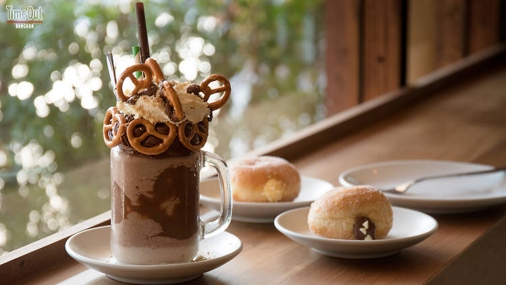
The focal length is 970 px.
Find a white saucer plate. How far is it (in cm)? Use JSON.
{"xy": [355, 248], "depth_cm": 95.2}
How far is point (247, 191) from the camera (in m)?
1.09
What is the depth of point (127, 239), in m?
0.88
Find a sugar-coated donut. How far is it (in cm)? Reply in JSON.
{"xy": [351, 214], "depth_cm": 97.6}
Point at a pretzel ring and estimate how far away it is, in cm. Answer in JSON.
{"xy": [150, 132], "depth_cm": 85.2}
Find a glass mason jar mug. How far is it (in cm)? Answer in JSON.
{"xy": [162, 206], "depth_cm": 86.9}
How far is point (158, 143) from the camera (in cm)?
85.8
